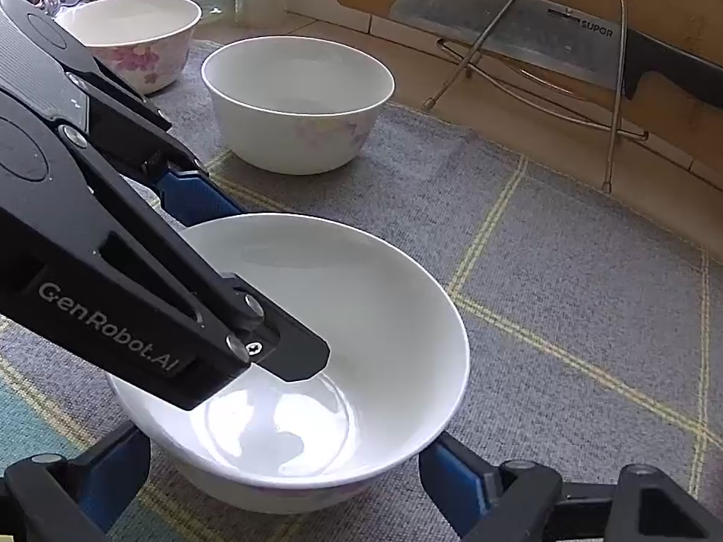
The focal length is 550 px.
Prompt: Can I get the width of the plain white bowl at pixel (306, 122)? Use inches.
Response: 3.3

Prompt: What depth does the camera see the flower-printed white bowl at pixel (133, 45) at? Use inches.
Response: 12.1

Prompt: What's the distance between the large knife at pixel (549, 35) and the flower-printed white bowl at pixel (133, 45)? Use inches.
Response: 10.7

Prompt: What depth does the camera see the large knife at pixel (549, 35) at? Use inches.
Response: 12.1

